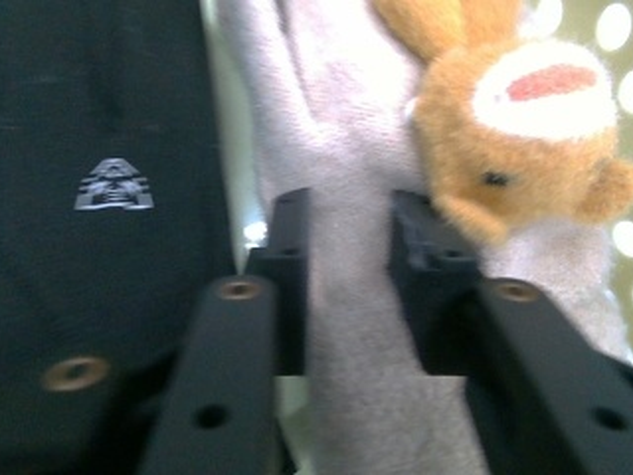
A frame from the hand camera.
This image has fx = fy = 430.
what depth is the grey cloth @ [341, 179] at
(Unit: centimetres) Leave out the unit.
9
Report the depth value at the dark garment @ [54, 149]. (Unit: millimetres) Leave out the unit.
103
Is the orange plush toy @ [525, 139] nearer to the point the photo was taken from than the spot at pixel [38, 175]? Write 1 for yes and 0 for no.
1
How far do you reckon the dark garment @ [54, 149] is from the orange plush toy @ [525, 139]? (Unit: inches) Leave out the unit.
4
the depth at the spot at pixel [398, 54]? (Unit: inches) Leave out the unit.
4
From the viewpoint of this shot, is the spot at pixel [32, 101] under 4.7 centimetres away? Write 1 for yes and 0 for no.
0
